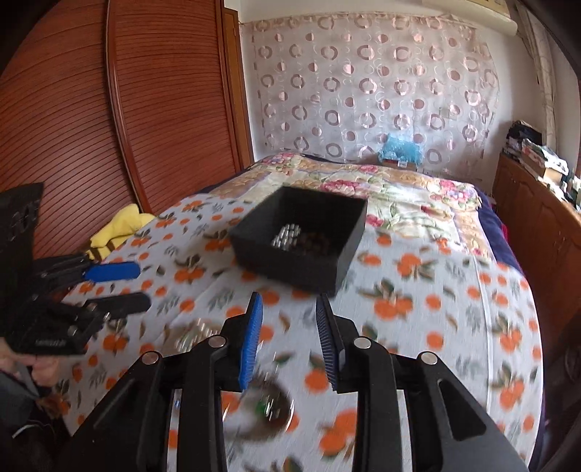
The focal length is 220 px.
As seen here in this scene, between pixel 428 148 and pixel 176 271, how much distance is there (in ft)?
6.769

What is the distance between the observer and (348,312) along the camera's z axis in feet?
0.697

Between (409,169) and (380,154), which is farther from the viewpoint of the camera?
(380,154)

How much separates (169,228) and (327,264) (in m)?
0.317

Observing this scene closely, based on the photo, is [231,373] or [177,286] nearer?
[231,373]

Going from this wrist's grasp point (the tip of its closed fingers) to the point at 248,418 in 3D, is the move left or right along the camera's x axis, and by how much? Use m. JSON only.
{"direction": "left", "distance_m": 0.034}

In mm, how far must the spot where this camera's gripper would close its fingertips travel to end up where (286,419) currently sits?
100

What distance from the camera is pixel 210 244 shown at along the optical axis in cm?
32.3

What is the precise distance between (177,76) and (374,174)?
119.7 centimetres

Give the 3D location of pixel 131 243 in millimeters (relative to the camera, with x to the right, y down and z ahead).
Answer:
(-301, -3, 351)

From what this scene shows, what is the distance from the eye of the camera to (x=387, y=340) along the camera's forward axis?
182 mm

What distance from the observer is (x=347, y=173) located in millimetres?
1244

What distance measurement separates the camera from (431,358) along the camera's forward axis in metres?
0.063

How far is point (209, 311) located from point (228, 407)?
0.110 meters

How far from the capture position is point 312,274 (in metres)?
0.215

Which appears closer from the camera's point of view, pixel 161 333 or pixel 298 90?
pixel 161 333

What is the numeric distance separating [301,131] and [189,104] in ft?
4.332

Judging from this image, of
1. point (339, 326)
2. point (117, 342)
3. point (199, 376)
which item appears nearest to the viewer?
point (199, 376)

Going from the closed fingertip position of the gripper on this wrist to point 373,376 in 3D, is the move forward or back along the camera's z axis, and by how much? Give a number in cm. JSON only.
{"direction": "back", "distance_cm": 7.1}

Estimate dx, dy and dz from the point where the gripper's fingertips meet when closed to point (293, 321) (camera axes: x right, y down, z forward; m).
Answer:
(0.003, 0.039, 0.082)

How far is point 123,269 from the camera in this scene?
0.566 ft

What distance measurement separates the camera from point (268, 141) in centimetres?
218.3

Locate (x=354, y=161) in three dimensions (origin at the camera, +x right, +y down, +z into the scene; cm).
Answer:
(61.8, -79.2, 194.8)

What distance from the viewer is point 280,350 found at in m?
0.188

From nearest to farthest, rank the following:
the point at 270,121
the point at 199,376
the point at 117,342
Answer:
the point at 199,376 → the point at 117,342 → the point at 270,121

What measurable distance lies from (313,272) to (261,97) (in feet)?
7.486

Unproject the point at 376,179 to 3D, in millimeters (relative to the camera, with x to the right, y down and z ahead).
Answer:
(488, -371, 1160)
